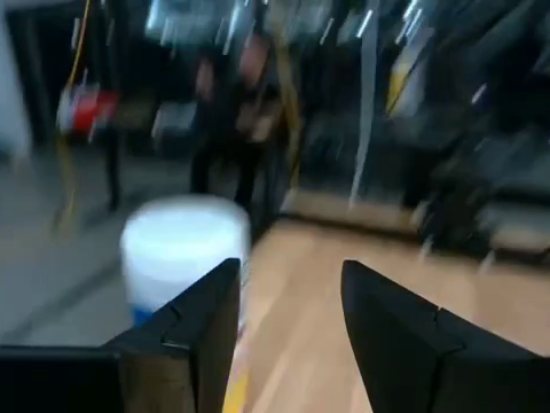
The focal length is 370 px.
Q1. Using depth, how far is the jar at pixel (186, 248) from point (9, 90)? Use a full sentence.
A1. distance from the jar at pixel (186, 248) to point (9, 90) is roughly 3946mm

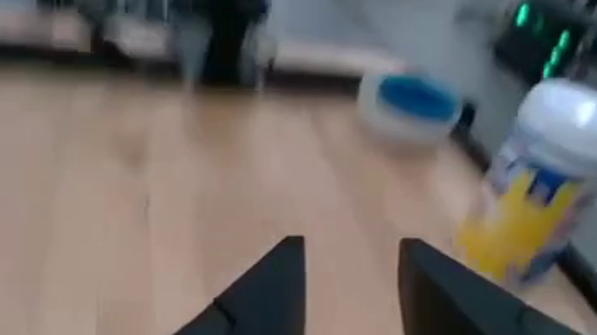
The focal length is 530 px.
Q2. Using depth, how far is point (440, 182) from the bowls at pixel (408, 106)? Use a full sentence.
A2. distance from point (440, 182) to the bowls at pixel (408, 106) is roughly 138mm

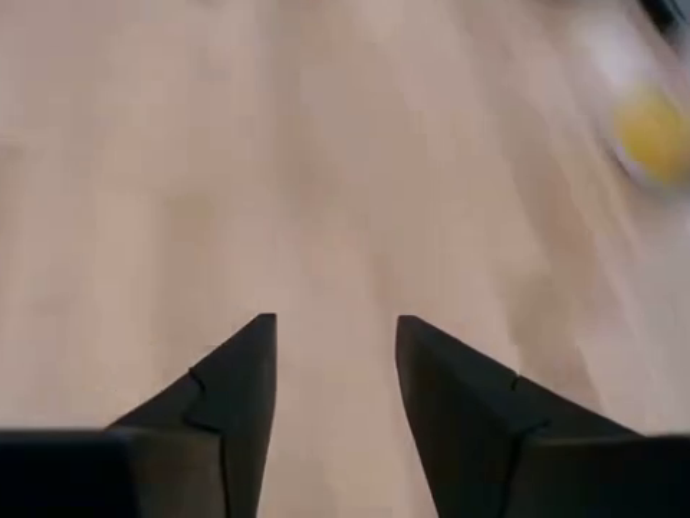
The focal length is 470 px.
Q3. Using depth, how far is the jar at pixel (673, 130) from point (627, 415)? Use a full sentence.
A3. distance from the jar at pixel (673, 130) to point (627, 415) is roughly 223mm

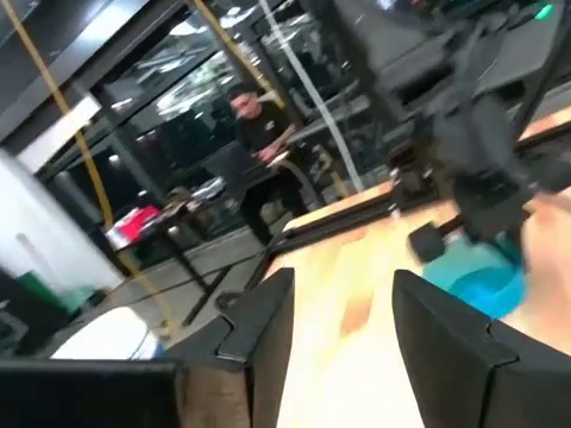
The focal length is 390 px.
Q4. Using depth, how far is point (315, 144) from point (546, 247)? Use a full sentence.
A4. distance from point (315, 144) to point (546, 247) is roughly 927mm

